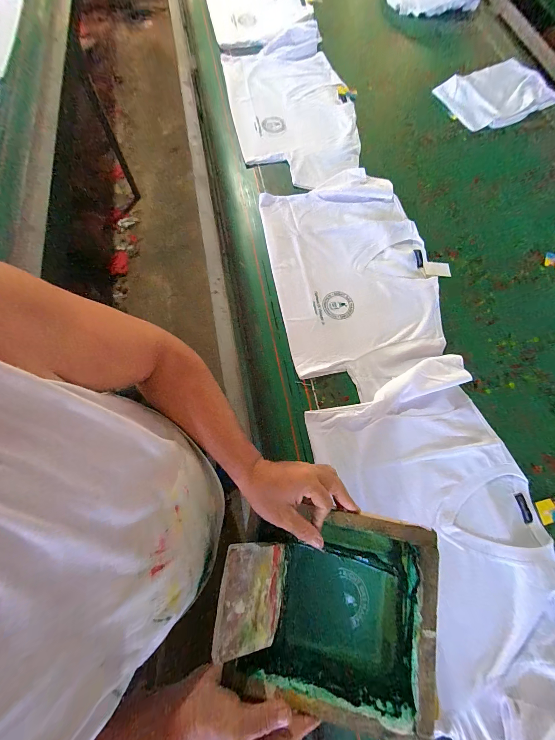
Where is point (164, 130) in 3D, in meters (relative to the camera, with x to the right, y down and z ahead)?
(-0.882, -1.871, 2.108)

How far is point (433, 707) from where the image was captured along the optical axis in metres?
0.364

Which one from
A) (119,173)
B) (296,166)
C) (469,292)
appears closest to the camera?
(469,292)

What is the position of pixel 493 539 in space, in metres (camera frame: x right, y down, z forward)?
(0.392, 0.306, 0.521)

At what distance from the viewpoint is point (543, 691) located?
46.5cm

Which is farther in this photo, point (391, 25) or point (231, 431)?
point (391, 25)

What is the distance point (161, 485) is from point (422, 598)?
367 mm

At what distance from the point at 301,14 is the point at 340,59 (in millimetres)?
217

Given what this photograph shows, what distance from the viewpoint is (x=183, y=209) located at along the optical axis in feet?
6.052

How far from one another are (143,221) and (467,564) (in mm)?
2236

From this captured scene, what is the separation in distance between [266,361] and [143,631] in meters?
0.466

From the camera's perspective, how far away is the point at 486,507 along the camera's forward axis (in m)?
0.540

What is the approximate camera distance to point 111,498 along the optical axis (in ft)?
0.845

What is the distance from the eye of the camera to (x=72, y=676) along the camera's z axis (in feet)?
0.775

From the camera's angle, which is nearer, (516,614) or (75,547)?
(75,547)

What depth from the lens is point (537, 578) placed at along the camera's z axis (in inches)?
19.66

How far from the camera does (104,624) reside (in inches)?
10.49

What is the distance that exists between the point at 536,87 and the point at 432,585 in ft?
4.807

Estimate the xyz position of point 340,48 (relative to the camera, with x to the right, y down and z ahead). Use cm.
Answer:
(24.6, -125.5, 104.4)

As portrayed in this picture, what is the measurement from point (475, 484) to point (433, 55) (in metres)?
1.403

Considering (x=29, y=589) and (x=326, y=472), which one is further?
(x=326, y=472)

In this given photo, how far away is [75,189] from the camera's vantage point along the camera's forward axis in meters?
1.749

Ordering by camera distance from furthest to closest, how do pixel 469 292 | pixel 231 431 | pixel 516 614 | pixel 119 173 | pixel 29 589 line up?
pixel 119 173 > pixel 469 292 > pixel 516 614 > pixel 231 431 > pixel 29 589
